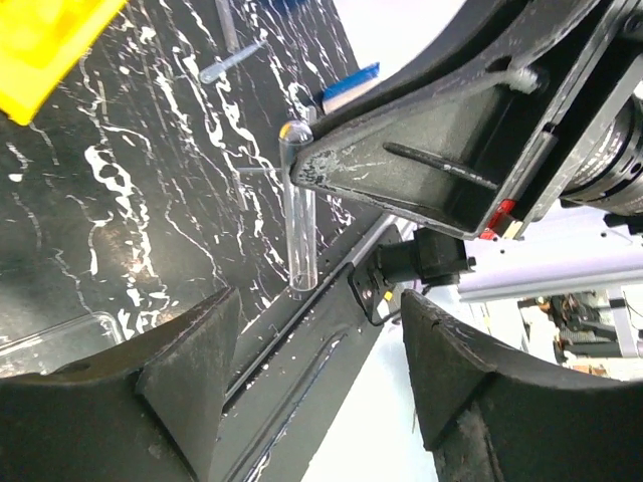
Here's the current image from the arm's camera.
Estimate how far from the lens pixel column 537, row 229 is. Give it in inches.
30.8
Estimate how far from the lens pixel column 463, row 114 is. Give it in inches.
5.8
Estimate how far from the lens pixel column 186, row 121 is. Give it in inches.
14.9
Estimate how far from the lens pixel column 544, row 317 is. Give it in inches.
54.3
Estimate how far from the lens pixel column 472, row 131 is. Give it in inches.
6.0
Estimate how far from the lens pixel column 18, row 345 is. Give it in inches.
9.3
